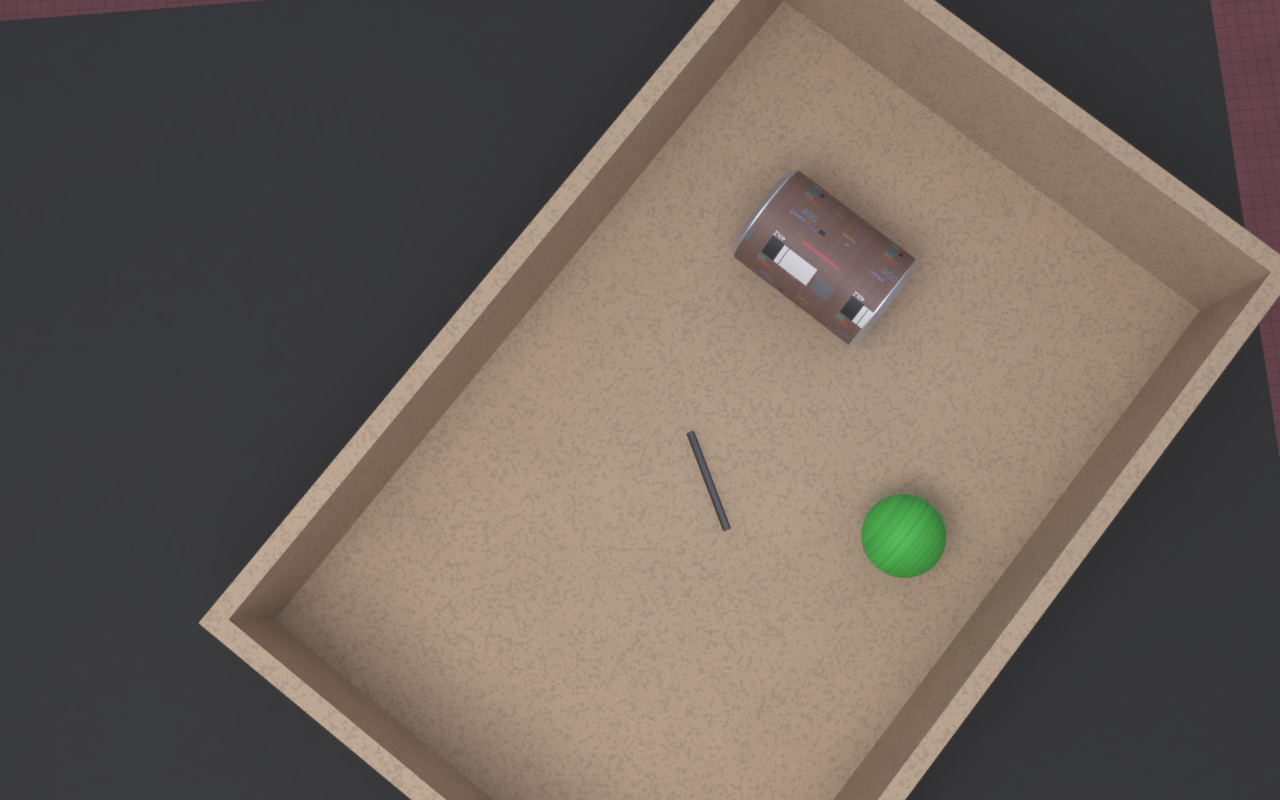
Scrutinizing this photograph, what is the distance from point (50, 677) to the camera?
99.9cm

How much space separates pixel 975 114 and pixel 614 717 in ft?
1.60

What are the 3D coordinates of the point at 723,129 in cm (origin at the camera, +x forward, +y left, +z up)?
(105.7, -6.1, 19.6)

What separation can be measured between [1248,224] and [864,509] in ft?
3.03

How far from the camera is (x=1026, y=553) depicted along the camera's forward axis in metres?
0.99

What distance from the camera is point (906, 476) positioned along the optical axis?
1020mm

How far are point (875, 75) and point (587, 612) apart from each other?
440 mm

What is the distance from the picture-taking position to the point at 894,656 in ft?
3.28

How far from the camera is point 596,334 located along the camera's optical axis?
1034 millimetres

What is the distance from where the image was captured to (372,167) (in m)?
1.05

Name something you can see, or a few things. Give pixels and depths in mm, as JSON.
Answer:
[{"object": "ball", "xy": [903, 535], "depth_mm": 958}]

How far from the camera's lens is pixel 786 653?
3.284 ft

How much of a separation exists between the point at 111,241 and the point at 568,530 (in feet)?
1.28

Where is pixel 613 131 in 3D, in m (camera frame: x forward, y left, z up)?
(0.935, 0.017, 0.172)

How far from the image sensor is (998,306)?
1.04 meters
